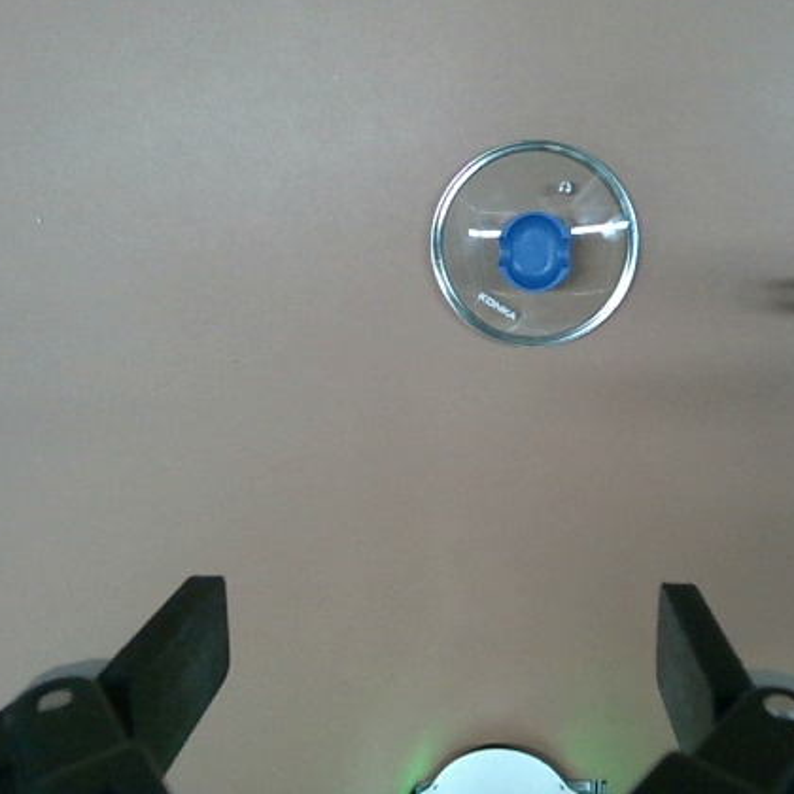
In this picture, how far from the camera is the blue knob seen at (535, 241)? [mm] Approximately 562 mm.
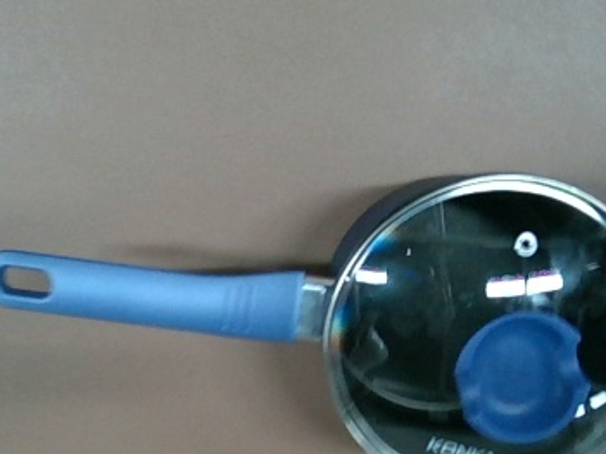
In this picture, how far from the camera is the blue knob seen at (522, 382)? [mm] Approximately 302 mm.
